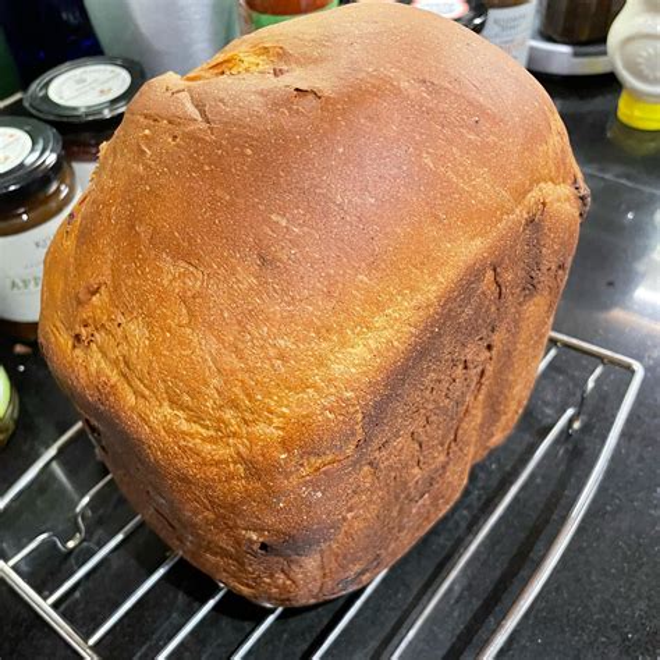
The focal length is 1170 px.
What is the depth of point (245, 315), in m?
0.381
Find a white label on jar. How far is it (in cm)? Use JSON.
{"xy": [89, 85], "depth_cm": 58.0}
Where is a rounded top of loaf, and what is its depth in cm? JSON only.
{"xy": [287, 234], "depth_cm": 38.4}
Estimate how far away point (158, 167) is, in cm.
39.8
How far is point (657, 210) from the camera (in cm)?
64.3
